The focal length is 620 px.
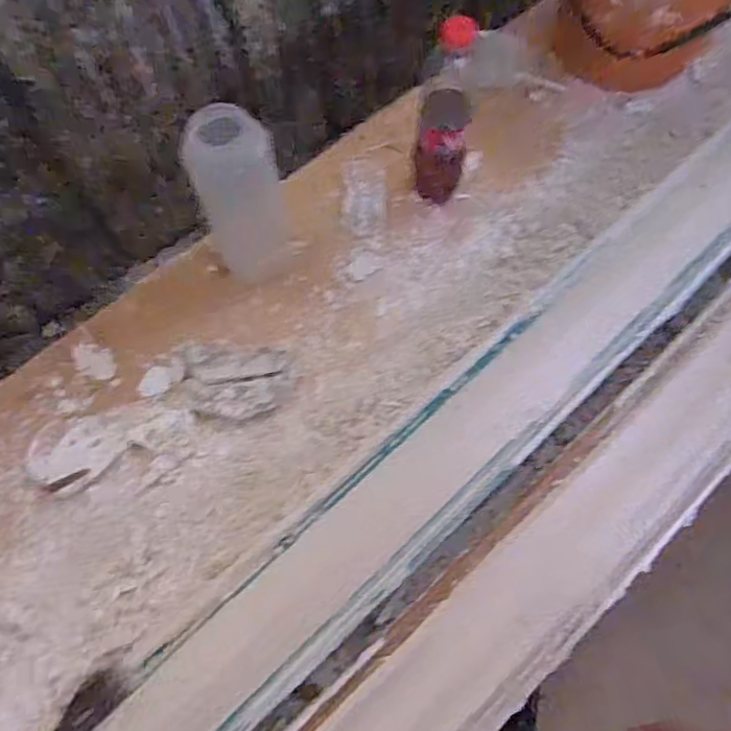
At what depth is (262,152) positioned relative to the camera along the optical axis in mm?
595

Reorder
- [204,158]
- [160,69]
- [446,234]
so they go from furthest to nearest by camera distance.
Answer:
[160,69] → [446,234] → [204,158]

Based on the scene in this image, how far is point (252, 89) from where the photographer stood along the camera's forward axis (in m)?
1.220

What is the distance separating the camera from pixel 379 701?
524 millimetres

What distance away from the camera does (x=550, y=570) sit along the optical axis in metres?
0.557

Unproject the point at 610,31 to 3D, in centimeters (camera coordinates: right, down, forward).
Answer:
(31.3, -42.6, 78.7)

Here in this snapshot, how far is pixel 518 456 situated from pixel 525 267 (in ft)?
0.828

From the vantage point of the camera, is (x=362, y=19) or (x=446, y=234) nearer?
(x=446, y=234)

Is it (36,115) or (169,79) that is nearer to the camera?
(36,115)

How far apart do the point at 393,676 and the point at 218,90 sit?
1.104m

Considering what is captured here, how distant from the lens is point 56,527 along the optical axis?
632 mm

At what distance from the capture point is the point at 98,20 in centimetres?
100.0

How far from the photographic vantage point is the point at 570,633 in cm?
54.2

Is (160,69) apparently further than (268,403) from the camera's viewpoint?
Yes

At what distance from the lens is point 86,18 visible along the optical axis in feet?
3.221

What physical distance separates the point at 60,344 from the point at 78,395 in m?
0.077

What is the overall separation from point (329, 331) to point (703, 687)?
1028mm

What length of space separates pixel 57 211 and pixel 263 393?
0.801 meters

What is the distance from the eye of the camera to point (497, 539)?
571 mm

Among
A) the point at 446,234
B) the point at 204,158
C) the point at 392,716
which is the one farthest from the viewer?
the point at 446,234

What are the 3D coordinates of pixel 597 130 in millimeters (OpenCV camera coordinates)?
(304, -308, 807)

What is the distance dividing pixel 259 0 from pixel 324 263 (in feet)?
2.221

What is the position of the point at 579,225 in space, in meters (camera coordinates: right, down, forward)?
(0.257, -0.169, 0.743)
